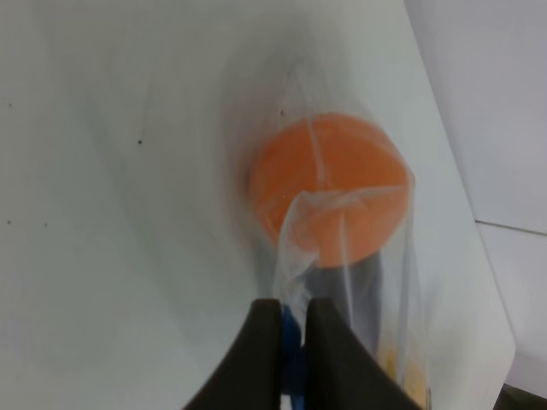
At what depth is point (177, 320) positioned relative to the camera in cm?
23.8

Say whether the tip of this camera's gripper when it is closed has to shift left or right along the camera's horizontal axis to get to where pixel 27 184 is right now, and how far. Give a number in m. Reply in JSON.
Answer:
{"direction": "left", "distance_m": 0.091}

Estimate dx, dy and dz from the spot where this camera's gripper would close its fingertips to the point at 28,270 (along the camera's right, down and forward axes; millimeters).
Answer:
(-92, -8, 63)

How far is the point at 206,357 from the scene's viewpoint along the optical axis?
253 millimetres

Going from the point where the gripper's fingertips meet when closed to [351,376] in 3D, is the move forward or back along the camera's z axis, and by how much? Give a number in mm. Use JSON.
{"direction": "back", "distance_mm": 37}

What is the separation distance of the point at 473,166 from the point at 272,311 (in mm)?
429

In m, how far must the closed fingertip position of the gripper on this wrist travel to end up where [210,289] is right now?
0.132

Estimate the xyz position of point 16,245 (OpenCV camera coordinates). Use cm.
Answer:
(-9.1, 1.3, 18.3)

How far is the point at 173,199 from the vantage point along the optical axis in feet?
0.751

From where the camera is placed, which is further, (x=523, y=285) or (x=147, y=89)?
(x=523, y=285)

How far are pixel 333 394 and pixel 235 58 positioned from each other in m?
0.193

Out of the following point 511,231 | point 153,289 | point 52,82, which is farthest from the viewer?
point 511,231

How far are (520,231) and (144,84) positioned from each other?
0.464 meters

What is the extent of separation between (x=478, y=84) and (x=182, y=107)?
276mm

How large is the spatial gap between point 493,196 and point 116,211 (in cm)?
41.9

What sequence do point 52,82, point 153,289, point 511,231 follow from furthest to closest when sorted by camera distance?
1. point 511,231
2. point 153,289
3. point 52,82

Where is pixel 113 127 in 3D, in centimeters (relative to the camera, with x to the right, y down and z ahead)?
(-6.5, -3.2, 20.4)

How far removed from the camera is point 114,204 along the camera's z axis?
0.683 feet

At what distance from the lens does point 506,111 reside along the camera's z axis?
422 mm

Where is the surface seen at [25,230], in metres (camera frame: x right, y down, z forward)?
(-0.089, 0.008, 0.184)

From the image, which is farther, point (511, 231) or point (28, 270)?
point (511, 231)

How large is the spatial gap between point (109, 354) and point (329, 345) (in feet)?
0.478

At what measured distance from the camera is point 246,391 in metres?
0.082

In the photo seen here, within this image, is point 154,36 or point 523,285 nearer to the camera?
point 154,36

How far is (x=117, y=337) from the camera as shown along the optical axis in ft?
0.708

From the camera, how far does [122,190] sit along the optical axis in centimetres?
21.0

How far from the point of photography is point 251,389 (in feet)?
0.270
